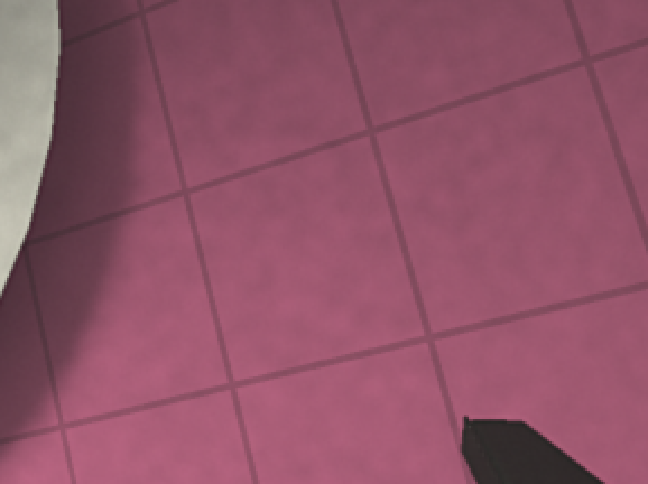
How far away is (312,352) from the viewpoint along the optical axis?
0.606 feet

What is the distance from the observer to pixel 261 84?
0.19 m

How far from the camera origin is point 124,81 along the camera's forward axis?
19.8 cm

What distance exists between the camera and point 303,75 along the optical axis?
187mm

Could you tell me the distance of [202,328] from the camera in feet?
0.63

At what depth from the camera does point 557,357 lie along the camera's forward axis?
17.2cm

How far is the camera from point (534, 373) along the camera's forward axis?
17.3 cm
